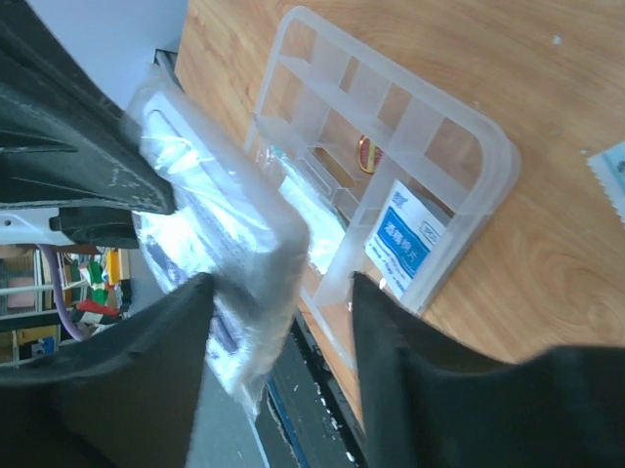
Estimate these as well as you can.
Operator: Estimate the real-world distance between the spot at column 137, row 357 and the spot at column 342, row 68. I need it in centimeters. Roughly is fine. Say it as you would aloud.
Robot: twenty-five centimetres
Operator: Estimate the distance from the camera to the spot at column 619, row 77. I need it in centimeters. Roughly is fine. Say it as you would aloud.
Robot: sixteen centimetres
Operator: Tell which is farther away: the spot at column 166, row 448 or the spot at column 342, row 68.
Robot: the spot at column 342, row 68
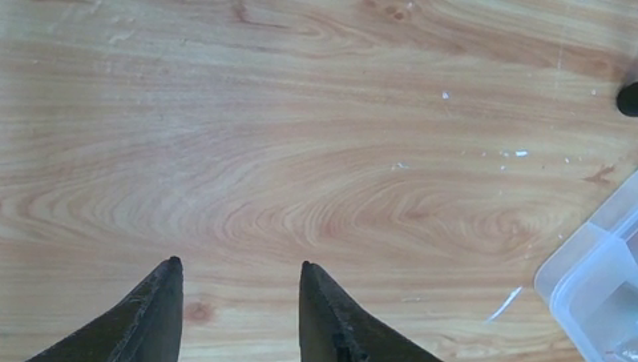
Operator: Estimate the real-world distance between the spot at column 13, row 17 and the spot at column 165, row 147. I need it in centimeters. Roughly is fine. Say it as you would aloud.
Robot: eight centimetres
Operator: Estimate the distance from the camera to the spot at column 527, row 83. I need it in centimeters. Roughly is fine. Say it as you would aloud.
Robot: thirty-two centimetres
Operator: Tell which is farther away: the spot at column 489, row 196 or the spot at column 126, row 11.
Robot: the spot at column 489, row 196
